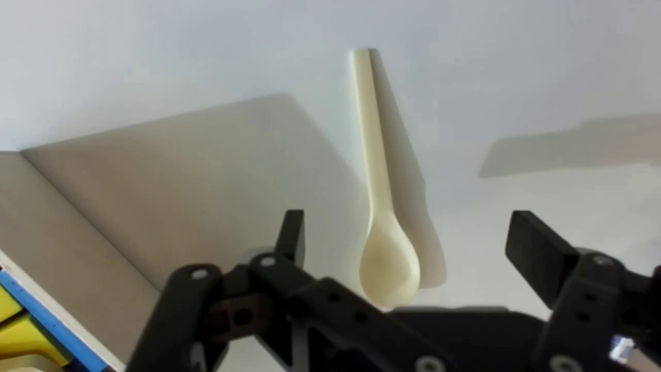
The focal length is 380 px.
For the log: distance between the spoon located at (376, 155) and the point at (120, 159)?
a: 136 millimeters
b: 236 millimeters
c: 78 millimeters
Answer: a
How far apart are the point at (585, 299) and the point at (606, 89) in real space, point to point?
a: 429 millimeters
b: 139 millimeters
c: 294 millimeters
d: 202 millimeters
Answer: d
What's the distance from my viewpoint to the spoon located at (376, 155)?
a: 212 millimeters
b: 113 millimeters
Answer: a
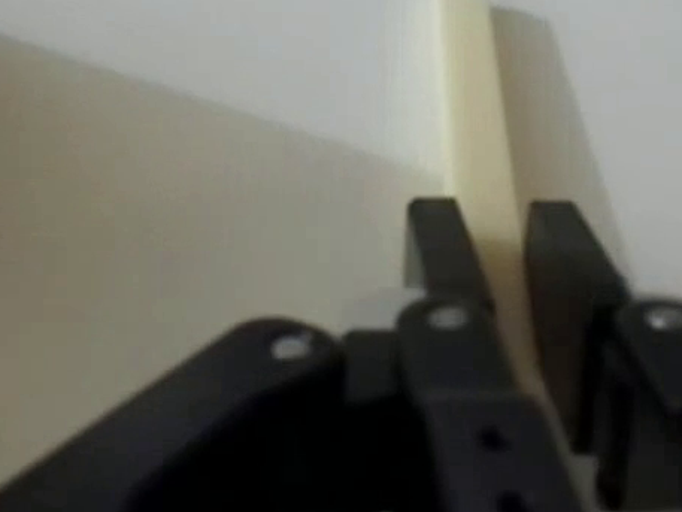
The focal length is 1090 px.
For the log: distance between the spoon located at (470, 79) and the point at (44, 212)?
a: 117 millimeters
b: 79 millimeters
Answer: b
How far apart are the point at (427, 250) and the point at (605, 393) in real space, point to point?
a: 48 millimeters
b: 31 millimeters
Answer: b
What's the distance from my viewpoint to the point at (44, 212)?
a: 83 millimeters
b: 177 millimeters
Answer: b
